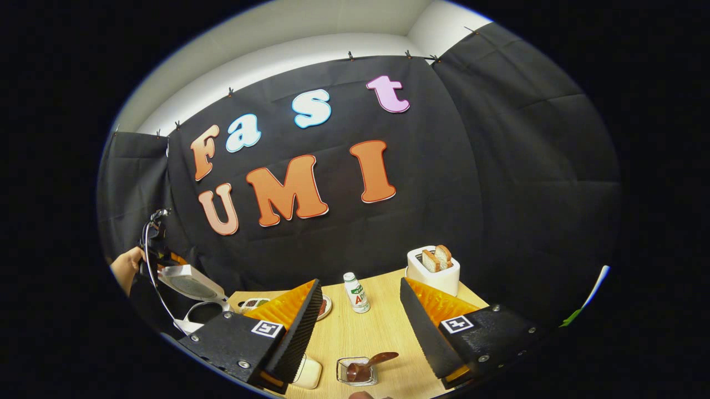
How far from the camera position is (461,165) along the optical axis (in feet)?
2.695

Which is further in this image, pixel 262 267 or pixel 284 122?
pixel 262 267

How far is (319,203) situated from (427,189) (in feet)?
1.742

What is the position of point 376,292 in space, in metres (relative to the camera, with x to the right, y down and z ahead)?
(0.085, 0.423, 0.658)

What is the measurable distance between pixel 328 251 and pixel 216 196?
2.447 ft

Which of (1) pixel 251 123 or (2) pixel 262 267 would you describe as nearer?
(1) pixel 251 123

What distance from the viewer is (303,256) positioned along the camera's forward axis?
2.818 feet

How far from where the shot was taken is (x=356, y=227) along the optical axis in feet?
2.784

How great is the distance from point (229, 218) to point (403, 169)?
0.979 metres

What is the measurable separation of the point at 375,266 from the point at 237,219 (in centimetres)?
80.3

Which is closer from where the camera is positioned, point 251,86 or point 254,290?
point 251,86

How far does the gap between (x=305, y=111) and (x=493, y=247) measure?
4.321ft

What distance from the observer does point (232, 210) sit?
804mm

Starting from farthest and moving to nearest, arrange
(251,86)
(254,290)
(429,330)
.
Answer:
1. (254,290)
2. (251,86)
3. (429,330)

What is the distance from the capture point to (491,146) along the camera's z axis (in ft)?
2.160

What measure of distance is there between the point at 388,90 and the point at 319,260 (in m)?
1.097

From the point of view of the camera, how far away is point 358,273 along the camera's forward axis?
0.888 m

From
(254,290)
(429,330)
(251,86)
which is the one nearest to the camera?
(429,330)

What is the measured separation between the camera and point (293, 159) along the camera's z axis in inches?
30.64

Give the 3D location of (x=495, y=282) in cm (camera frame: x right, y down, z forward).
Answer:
(83.7, 54.2, 72.5)

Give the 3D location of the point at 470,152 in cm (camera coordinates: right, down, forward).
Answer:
(64.0, -32.2, 81.4)

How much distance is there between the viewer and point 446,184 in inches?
32.88

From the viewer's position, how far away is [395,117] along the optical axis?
2.567 feet
